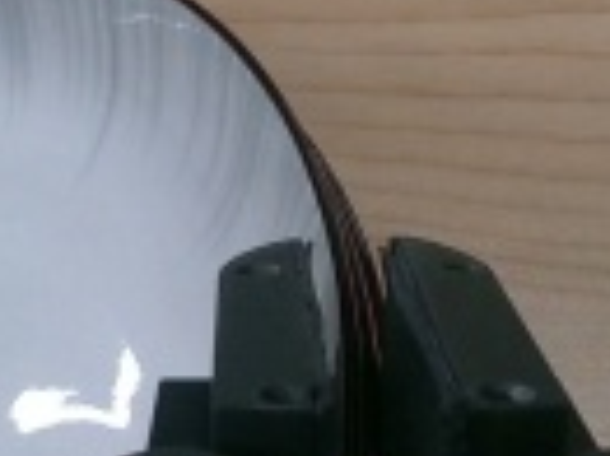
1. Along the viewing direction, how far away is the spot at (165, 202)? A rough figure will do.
16 cm
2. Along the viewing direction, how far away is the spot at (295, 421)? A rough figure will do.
7 cm
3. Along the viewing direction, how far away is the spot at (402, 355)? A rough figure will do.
9 cm
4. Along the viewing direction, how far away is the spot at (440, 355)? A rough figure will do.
8 cm
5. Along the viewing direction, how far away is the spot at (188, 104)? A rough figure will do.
16 cm
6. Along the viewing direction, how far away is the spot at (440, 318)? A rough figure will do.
9 cm
